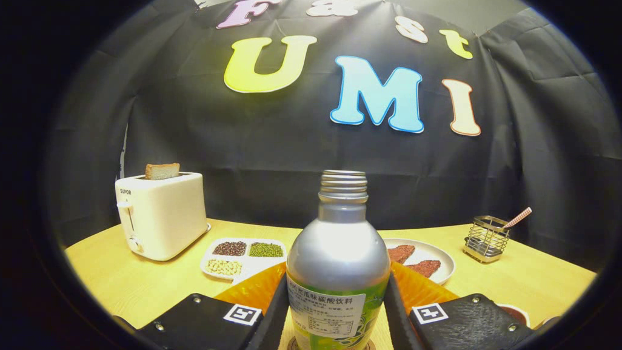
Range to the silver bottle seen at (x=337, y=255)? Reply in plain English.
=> The silver bottle seen at (x=337, y=255) is at a depth of 8.9cm.
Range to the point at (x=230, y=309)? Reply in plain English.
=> The point at (x=230, y=309) is at a depth of 6.6cm.
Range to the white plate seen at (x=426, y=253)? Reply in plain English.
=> The white plate seen at (x=426, y=253) is at a depth of 32.4cm.
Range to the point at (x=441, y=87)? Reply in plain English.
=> The point at (x=441, y=87) is at a depth of 57.7cm.
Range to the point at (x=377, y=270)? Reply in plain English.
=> The point at (x=377, y=270) is at a depth of 8.7cm.
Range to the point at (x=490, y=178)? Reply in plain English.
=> The point at (x=490, y=178) is at a depth of 58.7cm.
